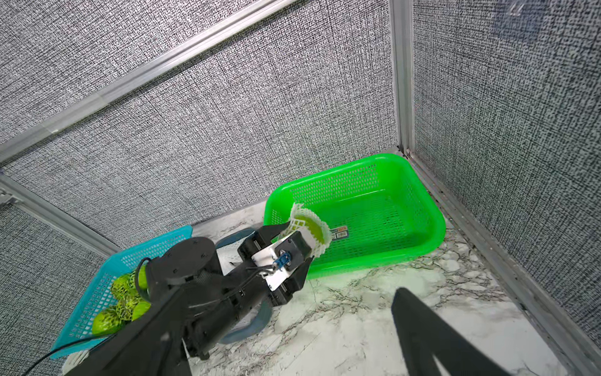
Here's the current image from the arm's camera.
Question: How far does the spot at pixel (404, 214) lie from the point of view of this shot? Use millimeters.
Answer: Its depth is about 514 mm.

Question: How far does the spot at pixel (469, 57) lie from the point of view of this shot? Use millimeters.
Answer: Its depth is about 376 mm.

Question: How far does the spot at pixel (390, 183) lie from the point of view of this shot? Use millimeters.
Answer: Its depth is about 555 mm.

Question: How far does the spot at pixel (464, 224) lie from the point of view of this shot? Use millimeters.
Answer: Its depth is about 469 mm.

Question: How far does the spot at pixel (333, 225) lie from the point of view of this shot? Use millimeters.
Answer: Its depth is about 571 mm.

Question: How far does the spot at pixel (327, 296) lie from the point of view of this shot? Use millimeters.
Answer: Its depth is about 464 mm.

